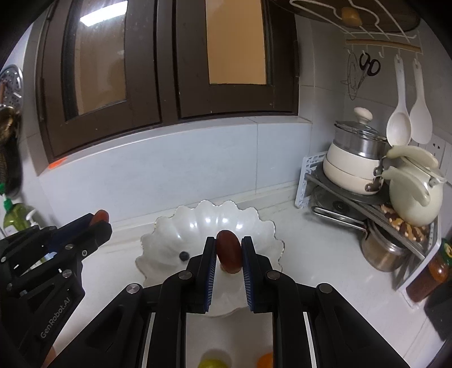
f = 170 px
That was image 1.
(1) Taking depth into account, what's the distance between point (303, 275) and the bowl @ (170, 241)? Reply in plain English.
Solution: The segment joining point (303, 275) and the bowl @ (170, 241) has a length of 0.306 meters.
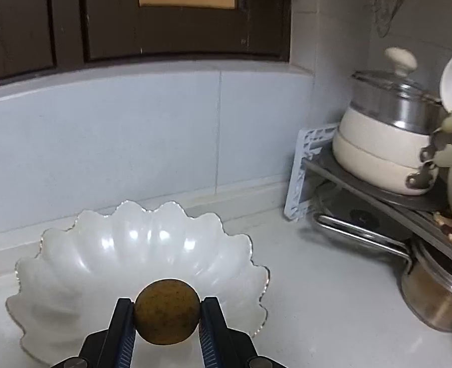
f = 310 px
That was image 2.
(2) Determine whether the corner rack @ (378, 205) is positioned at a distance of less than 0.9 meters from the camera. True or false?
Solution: true
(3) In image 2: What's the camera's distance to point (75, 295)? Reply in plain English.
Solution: The z-distance from the camera to point (75, 295) is 0.328 meters.
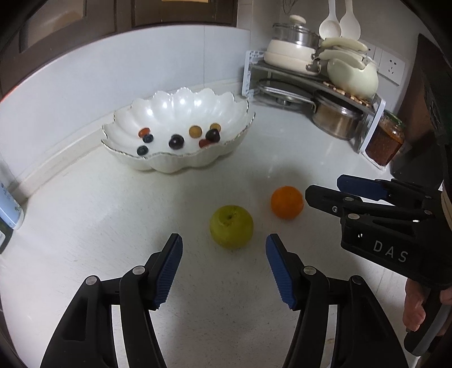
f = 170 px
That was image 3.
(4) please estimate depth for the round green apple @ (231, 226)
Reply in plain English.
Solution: The camera's distance to the round green apple @ (231, 226) comes out to 0.170 meters.
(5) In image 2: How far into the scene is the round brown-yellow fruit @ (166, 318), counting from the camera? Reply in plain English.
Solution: The camera is separated from the round brown-yellow fruit @ (166, 318) by 0.103 meters.
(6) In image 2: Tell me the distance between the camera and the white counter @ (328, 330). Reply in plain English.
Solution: Seen from the camera, the white counter @ (328, 330) lies at a depth of 0.337 meters.
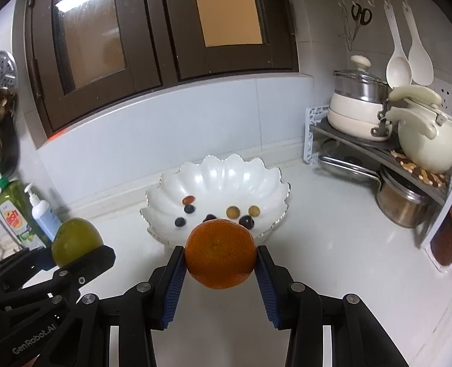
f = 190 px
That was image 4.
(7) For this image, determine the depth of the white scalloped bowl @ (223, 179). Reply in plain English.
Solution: Along the camera's viewing axis, the white scalloped bowl @ (223, 179) is 0.469 meters out.
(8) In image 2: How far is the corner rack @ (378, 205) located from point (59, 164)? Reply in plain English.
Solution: The straight-line distance between the corner rack @ (378, 205) and point (59, 164) is 0.417 meters.
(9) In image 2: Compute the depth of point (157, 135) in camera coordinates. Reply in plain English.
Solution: The distance between the lens and point (157, 135) is 0.413 meters.
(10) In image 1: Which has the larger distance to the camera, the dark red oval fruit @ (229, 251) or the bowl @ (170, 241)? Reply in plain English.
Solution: Of the pair the dark red oval fruit @ (229, 251) and the bowl @ (170, 241), the one farther out is the bowl.
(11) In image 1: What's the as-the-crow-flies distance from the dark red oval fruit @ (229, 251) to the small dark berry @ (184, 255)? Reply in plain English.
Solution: The vector from the dark red oval fruit @ (229, 251) to the small dark berry @ (184, 255) has a length of 0.275 meters.
